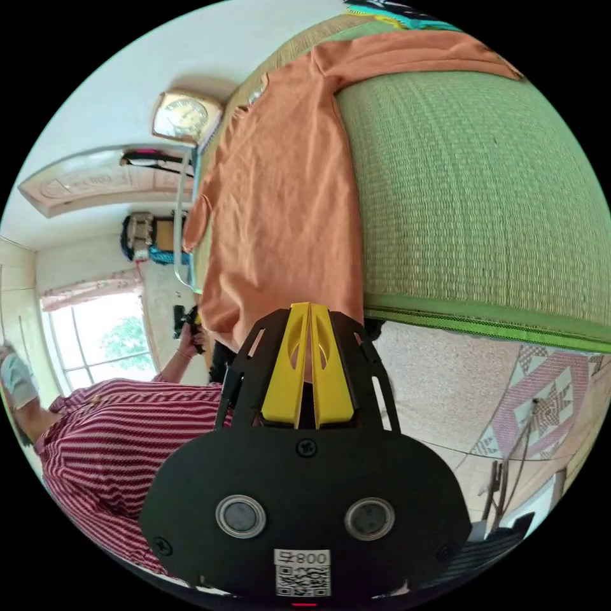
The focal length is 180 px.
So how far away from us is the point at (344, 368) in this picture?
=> Depth: 3.0 in.
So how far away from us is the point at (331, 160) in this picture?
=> Depth: 6.7 in.
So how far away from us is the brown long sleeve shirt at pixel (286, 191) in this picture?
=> Depth: 9.5 in.
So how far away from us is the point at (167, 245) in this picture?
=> Depth: 58.5 in.
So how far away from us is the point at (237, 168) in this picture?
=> Depth: 13.5 in.
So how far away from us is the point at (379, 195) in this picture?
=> Depth: 5.8 in.
